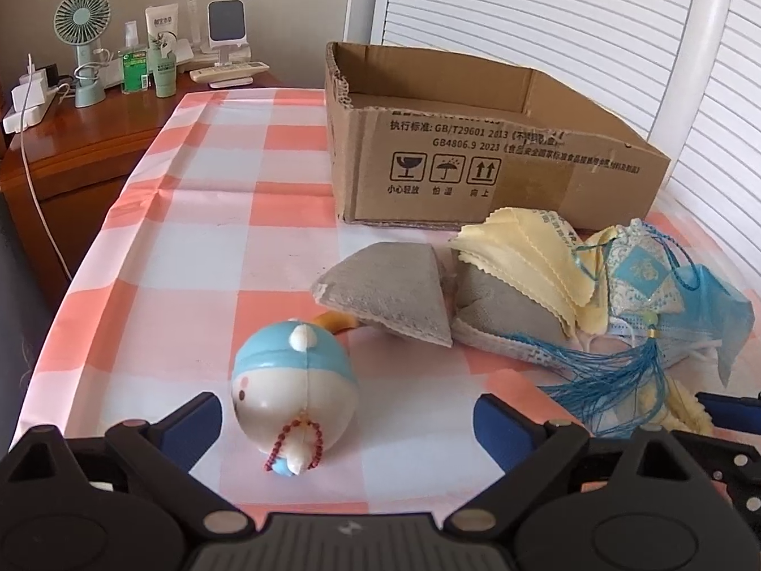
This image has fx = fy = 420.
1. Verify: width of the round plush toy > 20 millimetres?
yes
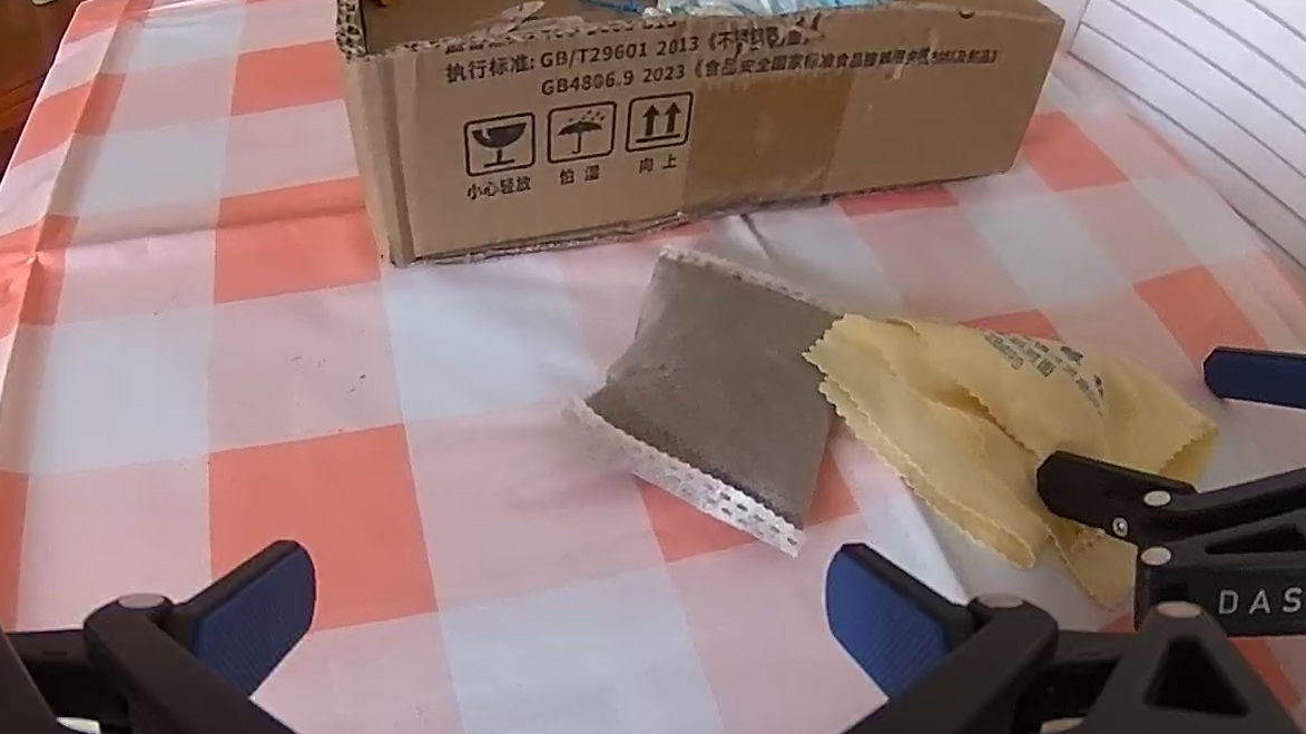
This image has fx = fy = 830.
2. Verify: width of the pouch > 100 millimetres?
no
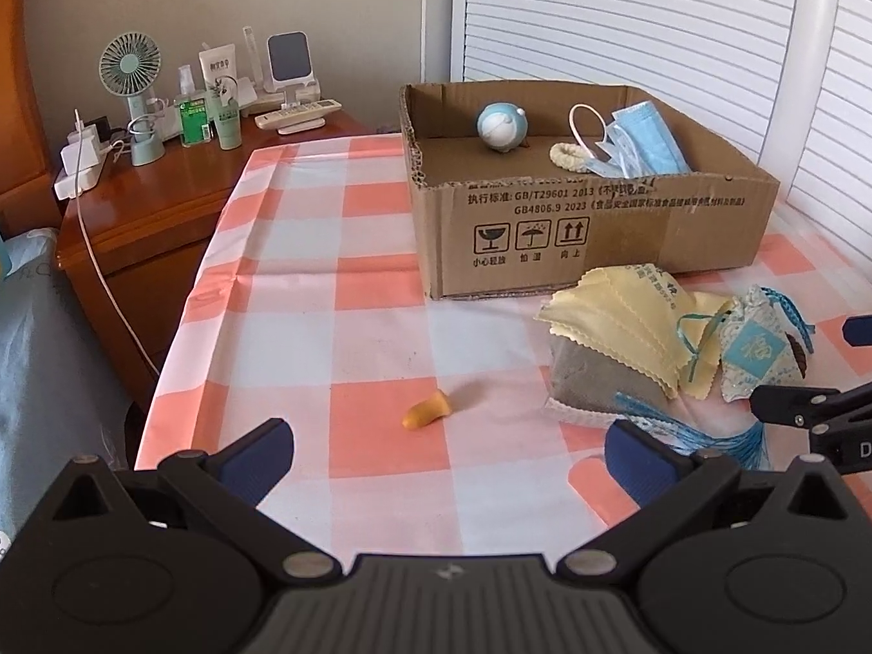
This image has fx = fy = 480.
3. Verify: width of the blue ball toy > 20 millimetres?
yes
